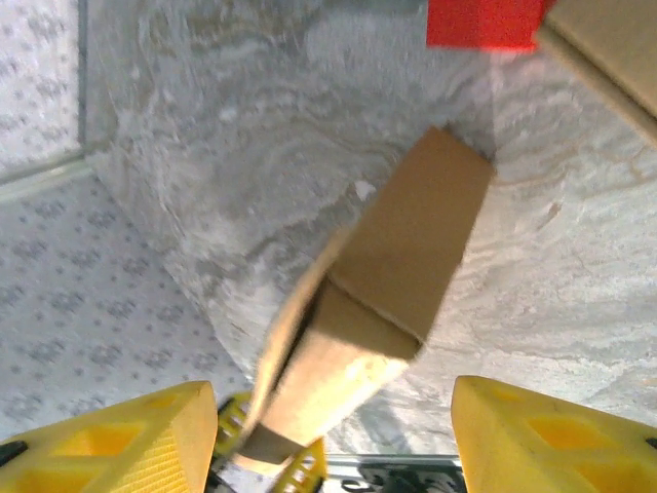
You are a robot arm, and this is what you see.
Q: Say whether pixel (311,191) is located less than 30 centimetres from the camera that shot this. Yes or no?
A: no
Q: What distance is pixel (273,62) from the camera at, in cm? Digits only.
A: 35
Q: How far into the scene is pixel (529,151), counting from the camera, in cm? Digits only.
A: 25
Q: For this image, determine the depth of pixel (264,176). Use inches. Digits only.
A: 17
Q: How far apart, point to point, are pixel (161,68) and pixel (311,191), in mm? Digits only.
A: 243
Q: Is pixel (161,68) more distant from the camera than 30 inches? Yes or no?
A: no
